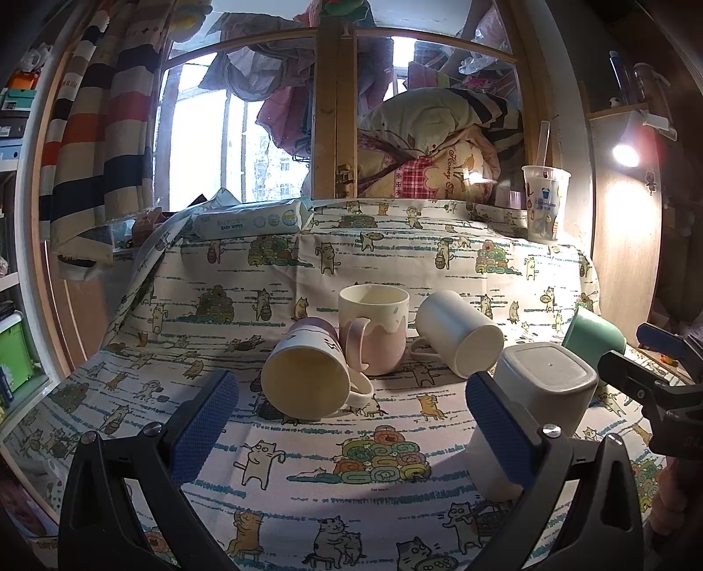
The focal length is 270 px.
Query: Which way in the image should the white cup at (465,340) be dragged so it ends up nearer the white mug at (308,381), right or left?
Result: left
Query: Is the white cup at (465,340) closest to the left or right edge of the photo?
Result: right
